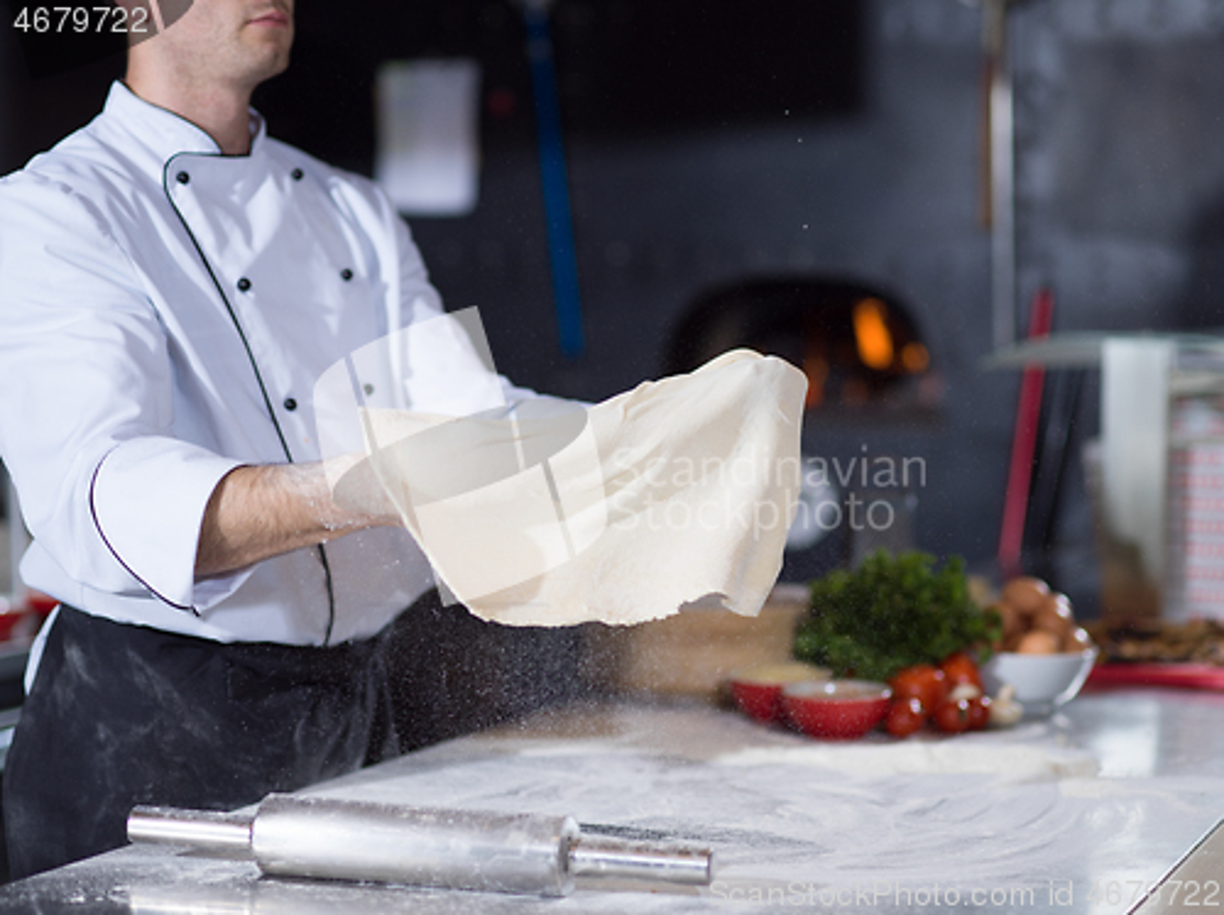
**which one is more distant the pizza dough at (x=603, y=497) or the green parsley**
The green parsley.

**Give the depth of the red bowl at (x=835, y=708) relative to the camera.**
~7.9 feet.

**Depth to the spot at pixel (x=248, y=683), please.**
~7.7 feet.

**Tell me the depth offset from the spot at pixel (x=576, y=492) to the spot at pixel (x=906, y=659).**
~1.8 feet.

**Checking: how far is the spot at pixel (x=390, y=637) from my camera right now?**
~7.9 feet.

